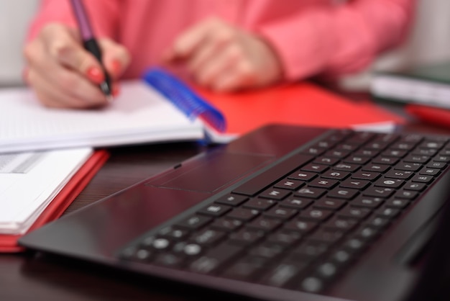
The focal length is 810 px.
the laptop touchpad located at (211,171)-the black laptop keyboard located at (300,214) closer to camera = black laptop keyboard
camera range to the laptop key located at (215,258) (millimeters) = 434
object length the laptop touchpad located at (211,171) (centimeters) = 9
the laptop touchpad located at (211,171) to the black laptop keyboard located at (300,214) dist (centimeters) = 11
